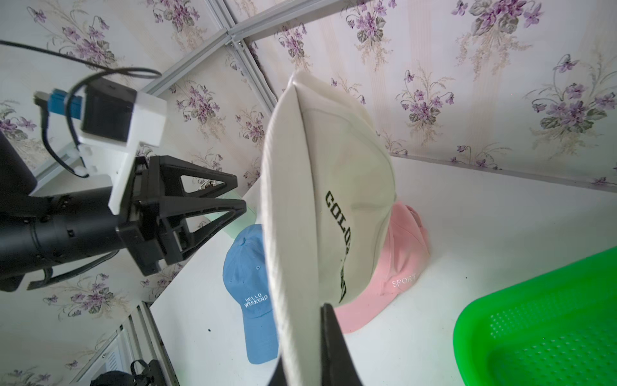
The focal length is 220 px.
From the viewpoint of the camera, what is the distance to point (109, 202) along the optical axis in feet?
0.577

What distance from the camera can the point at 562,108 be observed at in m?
0.361

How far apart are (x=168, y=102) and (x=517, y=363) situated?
0.880 metres

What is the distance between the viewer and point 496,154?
47.3 centimetres

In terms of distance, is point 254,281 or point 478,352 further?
point 254,281

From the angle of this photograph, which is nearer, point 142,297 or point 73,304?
point 73,304

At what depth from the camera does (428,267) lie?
1.334 ft

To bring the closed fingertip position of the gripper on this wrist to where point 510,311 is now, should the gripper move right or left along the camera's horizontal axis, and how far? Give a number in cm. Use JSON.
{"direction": "right", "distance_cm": 25.0}

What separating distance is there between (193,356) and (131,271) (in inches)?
12.94

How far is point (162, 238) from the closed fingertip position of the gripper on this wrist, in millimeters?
166

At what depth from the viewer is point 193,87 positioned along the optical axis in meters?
0.648

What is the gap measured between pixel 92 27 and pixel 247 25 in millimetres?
342

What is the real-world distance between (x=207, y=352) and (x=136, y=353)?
241 millimetres

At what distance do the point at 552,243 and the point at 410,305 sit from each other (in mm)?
247

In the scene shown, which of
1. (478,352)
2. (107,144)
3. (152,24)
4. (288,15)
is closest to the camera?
(107,144)

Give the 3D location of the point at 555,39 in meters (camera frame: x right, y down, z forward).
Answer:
(0.359, -0.208, 0.316)

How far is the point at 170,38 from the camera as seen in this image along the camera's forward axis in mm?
581

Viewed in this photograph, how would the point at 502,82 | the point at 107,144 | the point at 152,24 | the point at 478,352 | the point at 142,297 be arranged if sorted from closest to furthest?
1. the point at 107,144
2. the point at 478,352
3. the point at 502,82
4. the point at 152,24
5. the point at 142,297

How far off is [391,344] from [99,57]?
32.61 inches

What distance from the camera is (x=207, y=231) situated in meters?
0.231

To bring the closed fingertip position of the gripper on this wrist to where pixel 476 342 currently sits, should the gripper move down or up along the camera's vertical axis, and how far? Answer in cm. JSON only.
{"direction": "down", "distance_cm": 12.3}

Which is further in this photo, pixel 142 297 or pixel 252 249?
pixel 142 297

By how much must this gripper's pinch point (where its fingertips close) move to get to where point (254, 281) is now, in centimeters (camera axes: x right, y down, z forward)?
(-11.0, 11.4, 32.9)

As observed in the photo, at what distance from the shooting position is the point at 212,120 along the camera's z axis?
27.90 inches

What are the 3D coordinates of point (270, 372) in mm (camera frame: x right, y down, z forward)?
(-77, 319, 409)

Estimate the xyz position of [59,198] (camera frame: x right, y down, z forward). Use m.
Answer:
(-0.216, 0.006, 0.186)

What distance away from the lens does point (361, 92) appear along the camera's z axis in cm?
58.0
